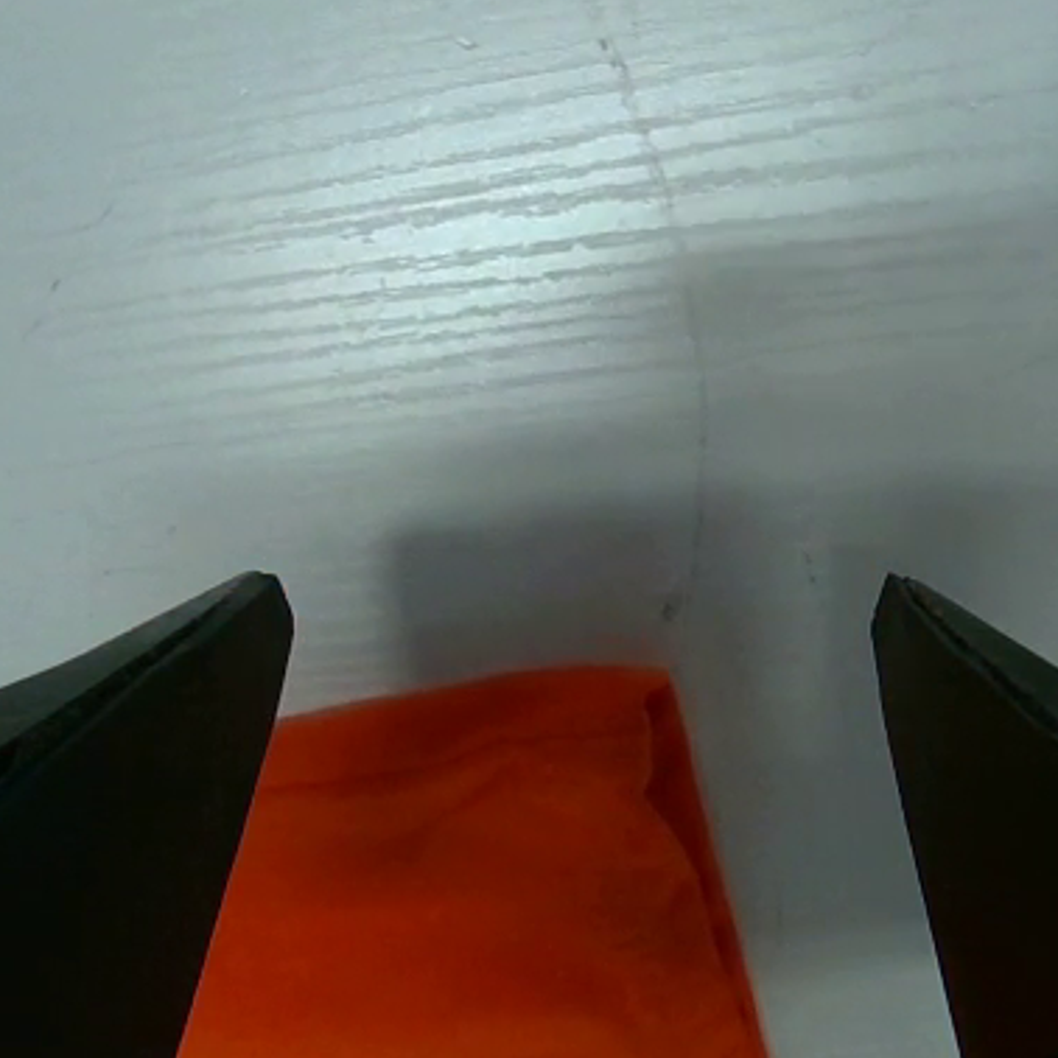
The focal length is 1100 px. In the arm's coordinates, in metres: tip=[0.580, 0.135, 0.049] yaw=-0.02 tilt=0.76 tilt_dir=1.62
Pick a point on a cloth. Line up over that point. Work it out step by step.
Cloth: at (477, 939)
Going straight down, the gripper lands at: (598, 561)
Offset right in the picture ~ -0.021 m
Offset up in the picture ~ -0.067 m
Picture right, in the arm's axes = (cos(yaw), sin(yaw)) = (cos(-0.02), sin(-0.02)) = (1.000, -0.020)
Picture up, in the arm's axes = (-sin(yaw), cos(yaw)) = (0.020, 1.000)
Move = offset right * picture right + offset up * picture up = -0.021 * (1.000, -0.020) + (-0.067) * (0.020, 1.000) = (-0.022, -0.067) m
Target = tip + move = (0.580, 0.135) + (-0.022, -0.067) = (0.558, 0.068) m
Distance to move = sqrt((-0.022)**2 + (-0.067)**2) = 0.071 m
Lined up already (within 0.02 m)? 0.071 >= 0.02, so no
